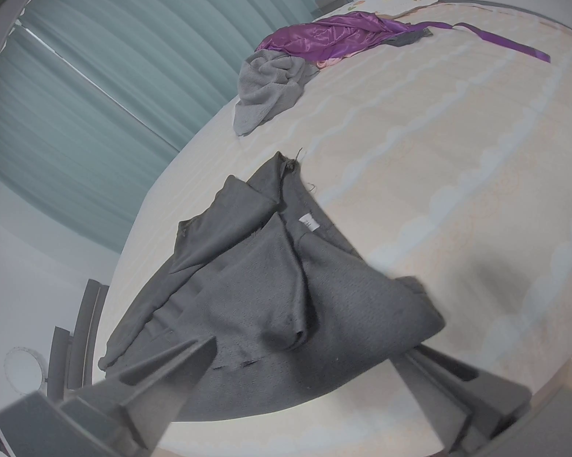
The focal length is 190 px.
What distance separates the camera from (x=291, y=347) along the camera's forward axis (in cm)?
10.3

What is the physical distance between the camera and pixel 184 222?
295 millimetres

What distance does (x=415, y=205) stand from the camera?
0.11m

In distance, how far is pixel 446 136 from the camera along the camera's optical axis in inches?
4.59

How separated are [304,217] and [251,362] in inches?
4.69

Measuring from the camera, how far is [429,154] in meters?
0.12

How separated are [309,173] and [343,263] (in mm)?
111

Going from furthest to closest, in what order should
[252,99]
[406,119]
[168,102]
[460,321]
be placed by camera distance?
[168,102]
[252,99]
[406,119]
[460,321]

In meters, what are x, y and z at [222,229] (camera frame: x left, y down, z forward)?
(0.075, 0.001, 0.220)

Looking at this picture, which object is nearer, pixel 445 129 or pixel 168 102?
pixel 445 129

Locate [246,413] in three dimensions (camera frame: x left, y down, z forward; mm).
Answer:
(29, 125, 93)

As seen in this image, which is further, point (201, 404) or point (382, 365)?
point (201, 404)

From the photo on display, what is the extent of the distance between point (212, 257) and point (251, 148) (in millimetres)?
204

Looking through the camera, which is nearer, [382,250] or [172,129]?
[382,250]

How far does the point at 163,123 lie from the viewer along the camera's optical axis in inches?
50.35

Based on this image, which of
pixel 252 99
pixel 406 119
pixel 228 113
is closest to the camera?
pixel 406 119

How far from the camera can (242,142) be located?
0.37 m

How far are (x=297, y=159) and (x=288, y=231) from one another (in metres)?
0.10

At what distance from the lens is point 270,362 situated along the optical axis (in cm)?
10.5

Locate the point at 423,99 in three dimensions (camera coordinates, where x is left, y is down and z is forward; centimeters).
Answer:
(-14.1, -13.8, 14.8)

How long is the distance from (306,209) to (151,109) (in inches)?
68.67

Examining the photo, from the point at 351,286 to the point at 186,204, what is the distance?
398mm

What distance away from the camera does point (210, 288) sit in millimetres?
168
